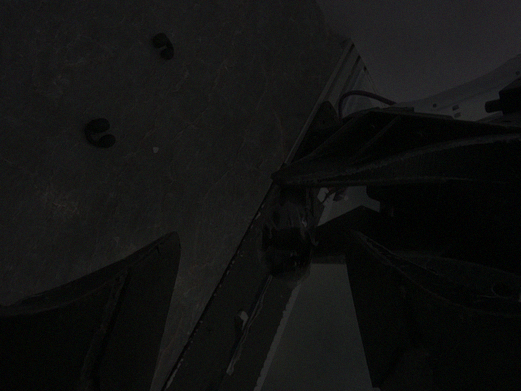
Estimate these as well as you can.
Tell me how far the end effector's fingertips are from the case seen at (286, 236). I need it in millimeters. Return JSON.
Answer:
{"answer_mm": 19}
